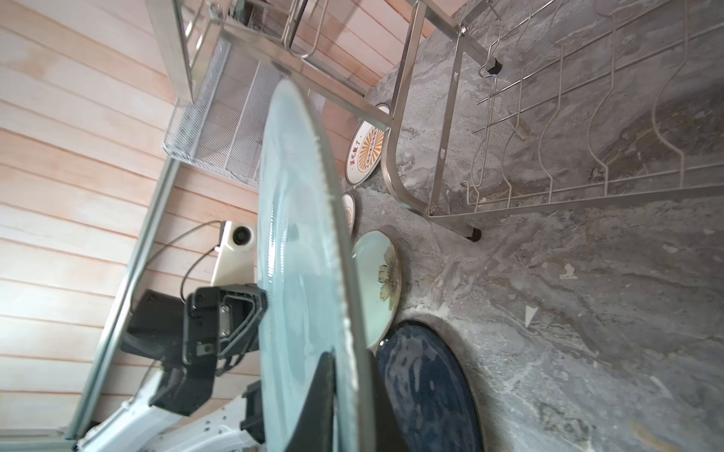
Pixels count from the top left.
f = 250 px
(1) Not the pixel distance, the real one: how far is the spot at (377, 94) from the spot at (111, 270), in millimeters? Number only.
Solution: 786
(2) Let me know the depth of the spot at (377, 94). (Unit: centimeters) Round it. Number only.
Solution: 71
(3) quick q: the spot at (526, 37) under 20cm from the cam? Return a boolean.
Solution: False
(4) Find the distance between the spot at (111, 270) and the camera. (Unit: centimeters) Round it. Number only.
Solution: 60
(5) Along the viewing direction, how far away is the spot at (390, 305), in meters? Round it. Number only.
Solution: 0.40
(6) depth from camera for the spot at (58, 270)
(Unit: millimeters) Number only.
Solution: 560
